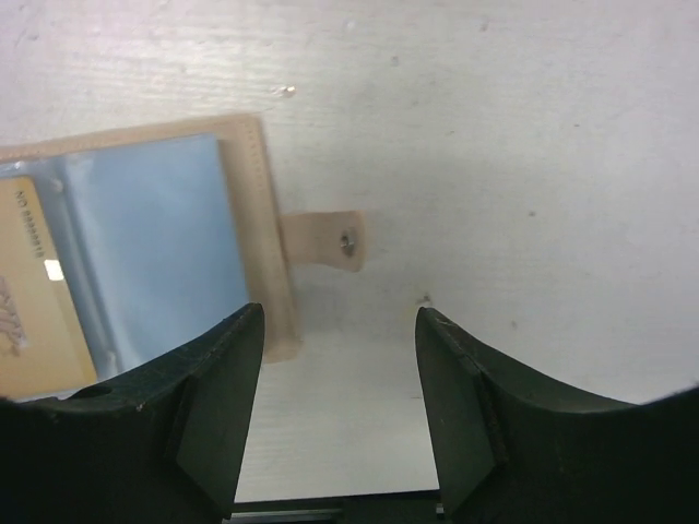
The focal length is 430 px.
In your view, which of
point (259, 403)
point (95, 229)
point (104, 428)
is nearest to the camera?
point (104, 428)

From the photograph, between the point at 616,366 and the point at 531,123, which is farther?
the point at 616,366

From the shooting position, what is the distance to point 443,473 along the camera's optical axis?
0.353ft

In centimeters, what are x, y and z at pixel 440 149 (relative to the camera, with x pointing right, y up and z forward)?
(3.9, 4.6, 17.9)

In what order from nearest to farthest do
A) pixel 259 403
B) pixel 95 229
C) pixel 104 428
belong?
pixel 104 428 < pixel 95 229 < pixel 259 403

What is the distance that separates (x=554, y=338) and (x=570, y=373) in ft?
0.076

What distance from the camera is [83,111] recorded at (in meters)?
0.159

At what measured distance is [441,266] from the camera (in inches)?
7.58

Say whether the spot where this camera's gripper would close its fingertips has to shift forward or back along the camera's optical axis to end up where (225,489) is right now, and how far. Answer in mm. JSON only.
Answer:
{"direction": "back", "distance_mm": 47}

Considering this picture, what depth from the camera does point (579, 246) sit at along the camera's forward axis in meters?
0.198

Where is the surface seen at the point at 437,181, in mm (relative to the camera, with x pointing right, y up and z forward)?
(38, 33, 182)

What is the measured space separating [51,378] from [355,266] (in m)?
0.134

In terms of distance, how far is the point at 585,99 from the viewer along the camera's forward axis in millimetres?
181

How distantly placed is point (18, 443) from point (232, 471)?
0.075m

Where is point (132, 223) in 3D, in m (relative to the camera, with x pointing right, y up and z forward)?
(-0.080, 0.014, 0.160)

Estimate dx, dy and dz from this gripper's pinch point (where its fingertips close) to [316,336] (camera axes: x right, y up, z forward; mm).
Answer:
(-11, -16, 45)

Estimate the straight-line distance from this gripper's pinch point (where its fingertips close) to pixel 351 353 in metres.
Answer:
0.055

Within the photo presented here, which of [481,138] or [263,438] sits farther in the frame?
[263,438]

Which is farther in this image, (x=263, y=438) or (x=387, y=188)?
(x=263, y=438)

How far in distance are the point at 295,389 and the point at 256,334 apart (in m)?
0.074

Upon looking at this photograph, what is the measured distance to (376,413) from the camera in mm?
208

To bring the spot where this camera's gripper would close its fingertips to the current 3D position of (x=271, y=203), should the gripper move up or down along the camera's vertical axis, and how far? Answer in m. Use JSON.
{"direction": "up", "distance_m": 0.042}

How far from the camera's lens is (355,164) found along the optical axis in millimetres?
176

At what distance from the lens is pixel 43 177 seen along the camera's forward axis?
15.6cm

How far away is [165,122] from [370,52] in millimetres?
84

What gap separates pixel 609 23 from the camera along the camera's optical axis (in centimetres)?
17.4
